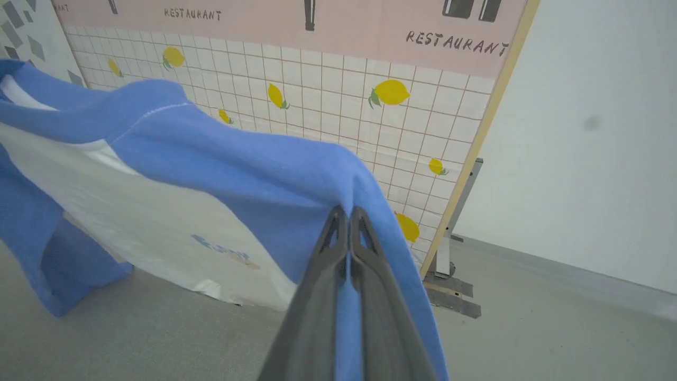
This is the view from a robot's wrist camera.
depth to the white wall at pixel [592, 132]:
59.8 centimetres.
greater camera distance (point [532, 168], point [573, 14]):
Point [532, 168].
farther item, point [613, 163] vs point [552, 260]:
Point [552, 260].
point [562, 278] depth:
87.0 centimetres.
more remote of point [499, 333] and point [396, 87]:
Point [499, 333].
